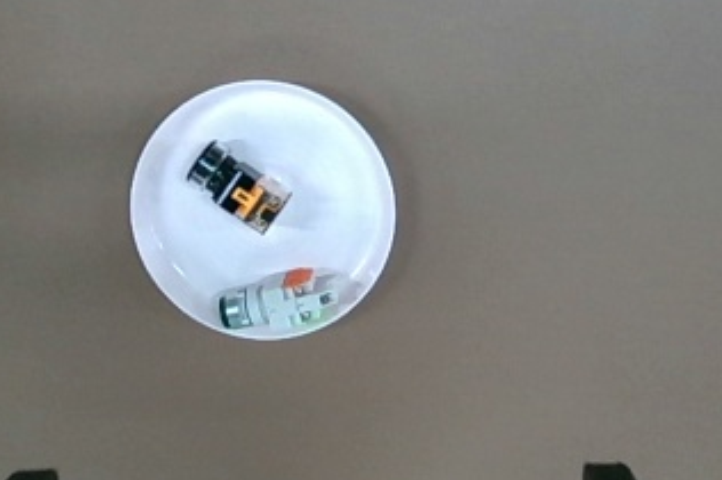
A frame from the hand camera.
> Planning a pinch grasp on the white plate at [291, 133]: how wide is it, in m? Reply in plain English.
Edge to edge, the white plate at [291, 133] spans 0.182 meters.
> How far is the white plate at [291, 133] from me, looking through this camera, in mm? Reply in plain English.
In this image, the depth of the white plate at [291, 133] is roughly 613 millimeters.
